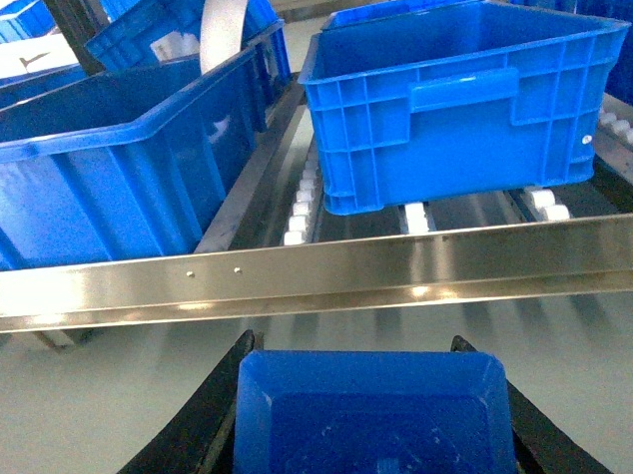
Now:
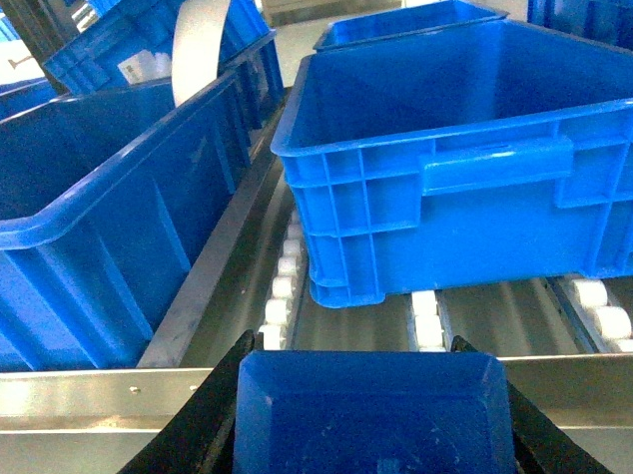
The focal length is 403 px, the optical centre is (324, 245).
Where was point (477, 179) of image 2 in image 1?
[450, 98]
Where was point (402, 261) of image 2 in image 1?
[397, 174]
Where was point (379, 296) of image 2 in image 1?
[380, 205]
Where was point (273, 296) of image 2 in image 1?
[294, 215]
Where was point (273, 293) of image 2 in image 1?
[294, 213]
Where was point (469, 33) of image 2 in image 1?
[454, 13]
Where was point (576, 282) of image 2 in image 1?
[532, 193]
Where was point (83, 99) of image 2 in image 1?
[119, 73]
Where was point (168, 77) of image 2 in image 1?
[195, 54]
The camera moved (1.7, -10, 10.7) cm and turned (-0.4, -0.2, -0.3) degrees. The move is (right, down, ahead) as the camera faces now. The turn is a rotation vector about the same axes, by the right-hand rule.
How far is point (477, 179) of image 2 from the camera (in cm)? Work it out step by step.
Same point in image 1: (450, 98)
Lens distortion: small
Corrected for the turn = (450, 98) rotated by (0.4, 0.2, 0.3) degrees = (453, 95)
Parallax in y = 95 - 179 = -84 px
Pixels from centre = 95 - 245 = -150 px
Depth = (focal length * move down - pixels from centre * move ahead) / parallax = (403 * (-10) - (-150) * 10.7) / (-84) = (-4030 - (-1605)) / (-84) = -2425 / (-84) = 28.9 cm
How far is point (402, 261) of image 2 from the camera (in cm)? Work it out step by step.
Same point in image 1: (397, 174)
Lens distortion: small
Corrected for the turn = (397, 174) rotated by (0.4, 0.2, 0.3) degrees = (399, 171)
Parallax in y = 171 - 261 = -90 px
Pixels from centre = 171 - 245 = -74 px
Depth = (focal length * move down - pixels from centre * move ahead) / parallax = (403 * (-10) - (-74) * 10.7) / (-90) = (-4030 - (-791.8)) / (-90) = -3238.2 / (-90) = 36.0 cm
